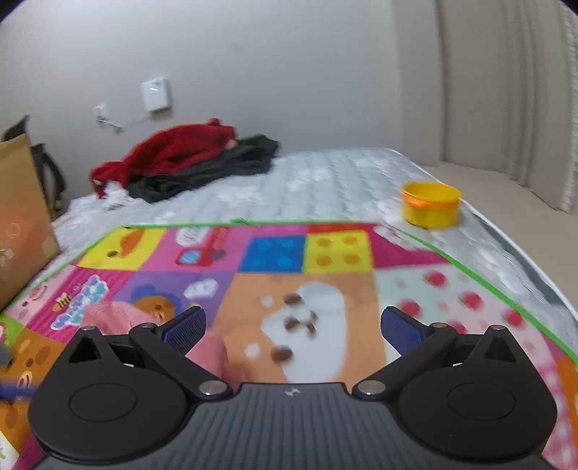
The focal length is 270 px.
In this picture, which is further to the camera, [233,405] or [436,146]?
[436,146]

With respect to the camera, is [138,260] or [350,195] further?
[350,195]

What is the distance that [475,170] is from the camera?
43.31 inches

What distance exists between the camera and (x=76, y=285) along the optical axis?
0.404 metres

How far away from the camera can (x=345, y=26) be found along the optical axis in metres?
0.892

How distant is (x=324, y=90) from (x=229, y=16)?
1.935ft

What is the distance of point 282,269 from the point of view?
39.0 cm

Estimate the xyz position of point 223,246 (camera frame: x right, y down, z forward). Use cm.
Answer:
(-12.1, 0.3, 46.2)

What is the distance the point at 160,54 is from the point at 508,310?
154.0 centimetres

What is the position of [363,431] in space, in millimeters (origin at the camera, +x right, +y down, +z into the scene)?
(14, 36, 42)

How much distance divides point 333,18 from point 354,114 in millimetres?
486

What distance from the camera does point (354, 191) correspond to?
64.7 centimetres

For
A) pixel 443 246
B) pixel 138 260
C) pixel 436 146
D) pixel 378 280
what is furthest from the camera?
pixel 436 146

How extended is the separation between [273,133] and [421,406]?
1262mm

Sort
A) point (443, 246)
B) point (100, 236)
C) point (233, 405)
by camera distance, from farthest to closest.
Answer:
1. point (100, 236)
2. point (443, 246)
3. point (233, 405)

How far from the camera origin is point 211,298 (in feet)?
1.155

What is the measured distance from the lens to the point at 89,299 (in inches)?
14.51

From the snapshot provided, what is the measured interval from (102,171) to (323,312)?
109.1 centimetres

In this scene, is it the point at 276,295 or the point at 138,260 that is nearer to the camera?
the point at 276,295

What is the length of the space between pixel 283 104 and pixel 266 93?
9.4 cm

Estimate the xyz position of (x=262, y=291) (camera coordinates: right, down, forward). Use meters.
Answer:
(-0.039, 0.062, 0.354)

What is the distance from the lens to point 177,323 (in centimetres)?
10.1

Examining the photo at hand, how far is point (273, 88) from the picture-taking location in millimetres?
1072
